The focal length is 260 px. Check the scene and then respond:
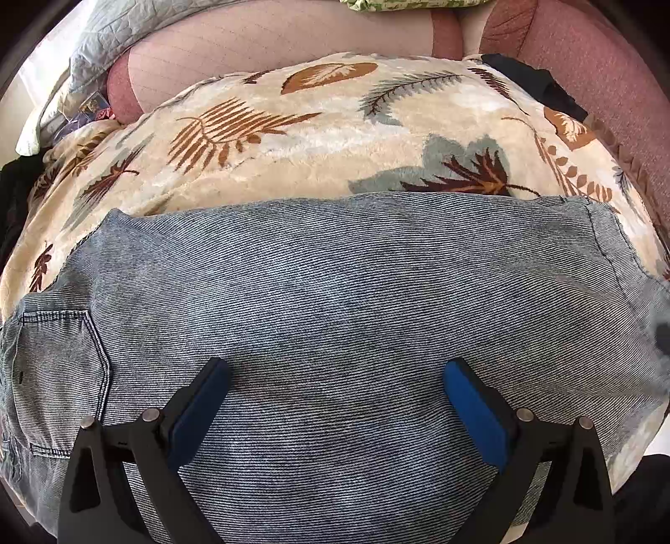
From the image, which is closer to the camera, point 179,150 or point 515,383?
point 515,383

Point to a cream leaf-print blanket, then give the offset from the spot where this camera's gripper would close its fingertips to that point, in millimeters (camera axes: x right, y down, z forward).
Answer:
(292,138), offset (-33, -155, 51)

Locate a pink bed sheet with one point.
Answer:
(272, 42)

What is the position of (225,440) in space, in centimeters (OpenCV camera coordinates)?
(-4.5, 6.4, 8.6)

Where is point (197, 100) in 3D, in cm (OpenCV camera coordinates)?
(-19.8, -27.1, 25.9)

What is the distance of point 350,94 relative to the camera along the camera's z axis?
0.220 meters

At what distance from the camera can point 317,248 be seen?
0.394 ft

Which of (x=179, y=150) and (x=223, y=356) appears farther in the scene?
(x=179, y=150)

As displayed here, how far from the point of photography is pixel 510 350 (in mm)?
96

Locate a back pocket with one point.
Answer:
[58,376]

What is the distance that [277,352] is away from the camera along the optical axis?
10.4cm

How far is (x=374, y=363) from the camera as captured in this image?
10.0 cm

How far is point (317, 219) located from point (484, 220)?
95 millimetres

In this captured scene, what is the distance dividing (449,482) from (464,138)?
0.242m

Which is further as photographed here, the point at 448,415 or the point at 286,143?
the point at 286,143

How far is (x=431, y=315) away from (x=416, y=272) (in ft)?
0.070

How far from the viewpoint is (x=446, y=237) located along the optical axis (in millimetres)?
121

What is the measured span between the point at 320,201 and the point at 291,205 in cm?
1.6

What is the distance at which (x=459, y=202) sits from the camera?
0.131 meters

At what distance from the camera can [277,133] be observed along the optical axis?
0.612 ft
